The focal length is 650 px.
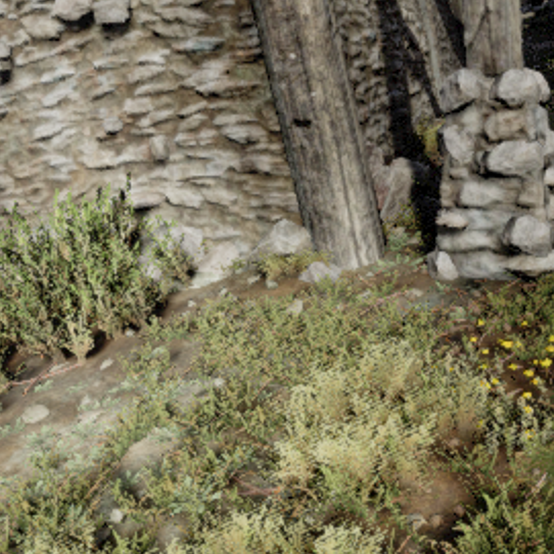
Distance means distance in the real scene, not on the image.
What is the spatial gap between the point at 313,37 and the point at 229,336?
2.05 meters

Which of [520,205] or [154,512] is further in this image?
[520,205]

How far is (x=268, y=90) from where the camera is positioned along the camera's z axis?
4520mm

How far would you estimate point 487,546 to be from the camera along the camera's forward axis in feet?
7.00

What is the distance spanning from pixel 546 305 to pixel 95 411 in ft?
7.81

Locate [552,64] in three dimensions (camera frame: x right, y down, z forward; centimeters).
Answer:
(463, -357, 1028)

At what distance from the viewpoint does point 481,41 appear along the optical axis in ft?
12.4

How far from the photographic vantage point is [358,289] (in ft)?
13.6

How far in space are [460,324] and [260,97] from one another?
2149 mm

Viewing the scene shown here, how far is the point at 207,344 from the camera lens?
12.9 feet

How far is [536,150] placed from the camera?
145 inches

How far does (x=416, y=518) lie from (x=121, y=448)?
141 cm

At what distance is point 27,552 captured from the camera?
7.92 feet

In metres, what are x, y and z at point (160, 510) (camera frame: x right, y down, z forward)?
(-0.42, 0.86, 2.61)

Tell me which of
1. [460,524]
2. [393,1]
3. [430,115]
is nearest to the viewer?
[460,524]

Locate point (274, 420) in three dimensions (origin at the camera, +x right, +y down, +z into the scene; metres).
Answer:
(0.01, 0.65, 3.13)

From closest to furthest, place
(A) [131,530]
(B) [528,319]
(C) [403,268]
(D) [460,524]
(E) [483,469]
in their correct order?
(D) [460,524] → (E) [483,469] → (A) [131,530] → (B) [528,319] → (C) [403,268]

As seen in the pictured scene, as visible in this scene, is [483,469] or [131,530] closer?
[483,469]

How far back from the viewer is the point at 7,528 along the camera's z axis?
8.67ft

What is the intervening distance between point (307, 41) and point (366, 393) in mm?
2502

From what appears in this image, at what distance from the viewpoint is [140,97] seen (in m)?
4.99

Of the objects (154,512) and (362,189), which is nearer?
(154,512)

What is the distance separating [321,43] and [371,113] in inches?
69.3
